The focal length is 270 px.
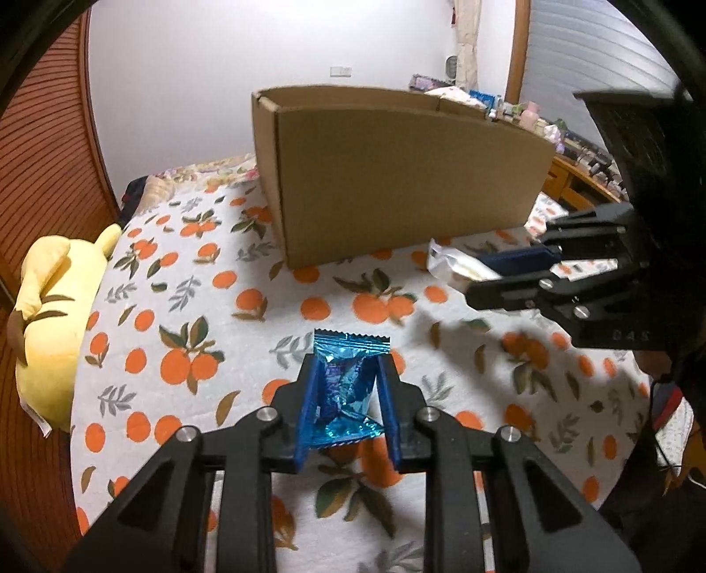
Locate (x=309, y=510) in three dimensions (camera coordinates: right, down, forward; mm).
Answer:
(-20, 103, 97)

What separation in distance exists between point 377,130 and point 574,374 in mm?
227

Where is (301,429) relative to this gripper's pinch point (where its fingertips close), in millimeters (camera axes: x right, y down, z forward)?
(-15, 7, -56)

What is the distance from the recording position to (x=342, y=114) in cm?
12.9

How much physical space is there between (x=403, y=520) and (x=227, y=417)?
107 mm

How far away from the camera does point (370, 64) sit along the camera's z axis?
5.055 ft

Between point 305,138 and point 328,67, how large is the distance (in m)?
2.058

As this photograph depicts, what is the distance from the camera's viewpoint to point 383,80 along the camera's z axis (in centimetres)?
167.5

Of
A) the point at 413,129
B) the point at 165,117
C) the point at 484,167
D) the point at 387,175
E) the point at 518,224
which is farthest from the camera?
the point at 165,117

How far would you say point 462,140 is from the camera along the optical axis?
16.7 centimetres

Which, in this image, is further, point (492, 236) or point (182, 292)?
point (492, 236)

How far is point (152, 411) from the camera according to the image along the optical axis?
11.9 cm

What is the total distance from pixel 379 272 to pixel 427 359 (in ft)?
0.268

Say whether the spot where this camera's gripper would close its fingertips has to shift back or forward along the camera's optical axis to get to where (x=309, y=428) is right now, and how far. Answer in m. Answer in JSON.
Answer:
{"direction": "back", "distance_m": 0.047}

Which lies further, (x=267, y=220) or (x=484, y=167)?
(x=267, y=220)

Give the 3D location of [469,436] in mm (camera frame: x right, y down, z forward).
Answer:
(37, 45, 71)

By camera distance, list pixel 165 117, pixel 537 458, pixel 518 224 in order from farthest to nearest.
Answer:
pixel 165 117, pixel 518 224, pixel 537 458

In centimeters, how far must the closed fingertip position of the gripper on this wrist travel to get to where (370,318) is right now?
5.5

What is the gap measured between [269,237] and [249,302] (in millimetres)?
80

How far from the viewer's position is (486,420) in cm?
13.2

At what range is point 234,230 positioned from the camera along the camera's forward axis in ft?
0.804

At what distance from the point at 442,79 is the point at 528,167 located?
2450 millimetres

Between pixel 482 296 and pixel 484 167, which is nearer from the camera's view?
pixel 482 296

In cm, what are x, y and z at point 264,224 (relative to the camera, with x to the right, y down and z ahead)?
(-8.5, -6.7, 25.4)

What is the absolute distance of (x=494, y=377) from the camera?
15.2cm

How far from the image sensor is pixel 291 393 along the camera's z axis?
9.0cm

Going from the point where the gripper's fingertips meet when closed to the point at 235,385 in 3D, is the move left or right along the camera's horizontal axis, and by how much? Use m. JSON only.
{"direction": "left", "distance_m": 0.066}
